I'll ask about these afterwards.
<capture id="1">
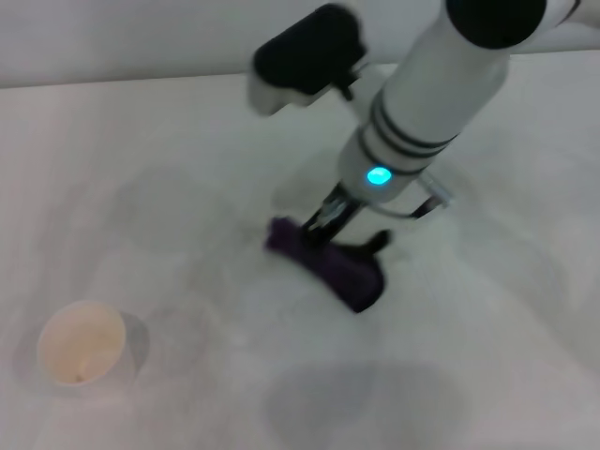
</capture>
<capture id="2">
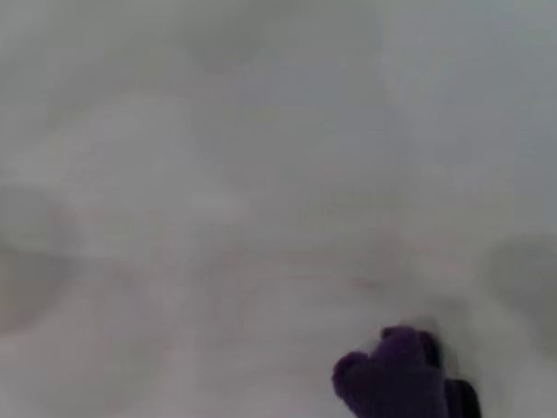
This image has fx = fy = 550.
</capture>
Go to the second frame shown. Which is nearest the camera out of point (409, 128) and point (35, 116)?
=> point (409, 128)
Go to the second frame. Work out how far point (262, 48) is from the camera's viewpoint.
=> ~292 millimetres
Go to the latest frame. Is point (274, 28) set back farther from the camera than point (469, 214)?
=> yes
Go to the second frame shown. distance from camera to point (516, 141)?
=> ~232 millimetres
